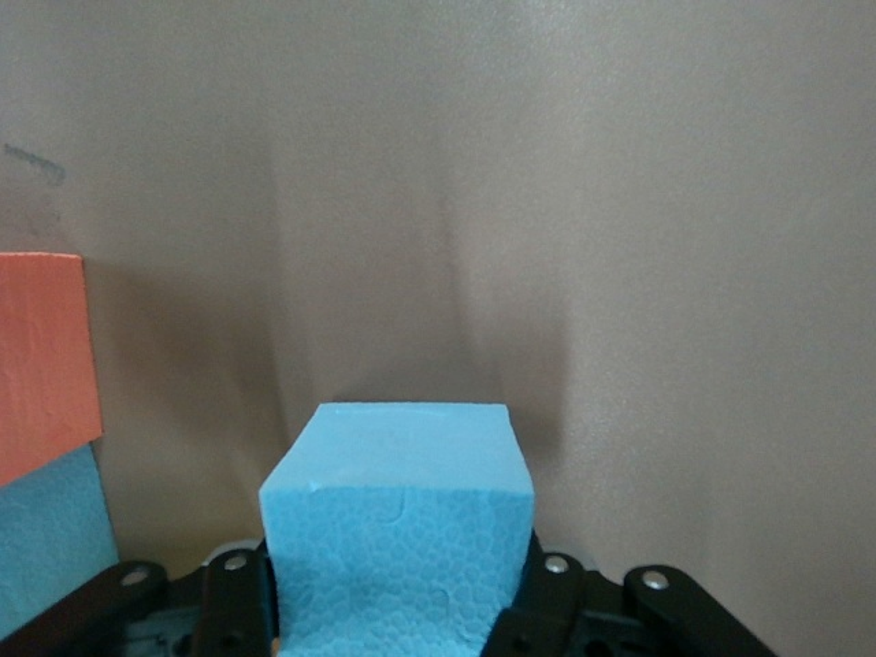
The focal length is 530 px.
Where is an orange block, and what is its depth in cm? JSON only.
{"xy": [49, 407], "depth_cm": 15.7}
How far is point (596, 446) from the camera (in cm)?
16.9
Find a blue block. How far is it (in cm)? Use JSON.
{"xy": [400, 505], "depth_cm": 11.1}
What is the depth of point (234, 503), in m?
0.18
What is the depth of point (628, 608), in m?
0.11
